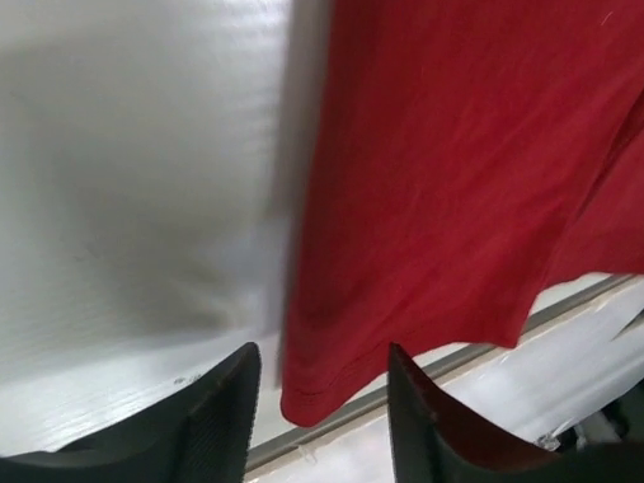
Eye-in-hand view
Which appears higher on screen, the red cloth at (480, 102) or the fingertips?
the red cloth at (480, 102)

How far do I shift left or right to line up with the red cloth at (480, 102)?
1.6 inches to the right

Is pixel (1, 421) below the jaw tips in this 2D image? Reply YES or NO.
YES

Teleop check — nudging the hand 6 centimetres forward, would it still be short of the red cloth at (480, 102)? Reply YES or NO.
NO

